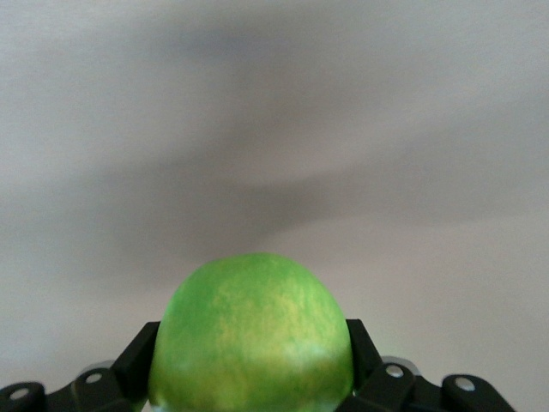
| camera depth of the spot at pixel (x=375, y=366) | 0.113 meters |
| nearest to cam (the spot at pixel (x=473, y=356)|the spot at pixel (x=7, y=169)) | the spot at pixel (x=7, y=169) |
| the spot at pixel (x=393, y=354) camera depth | 0.383 meters |
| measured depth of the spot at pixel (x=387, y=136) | 0.223 meters |
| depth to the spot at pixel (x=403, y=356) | 0.385 meters |
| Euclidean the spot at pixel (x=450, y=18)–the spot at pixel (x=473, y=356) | 0.359 meters |
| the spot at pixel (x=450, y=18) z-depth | 0.179 meters |
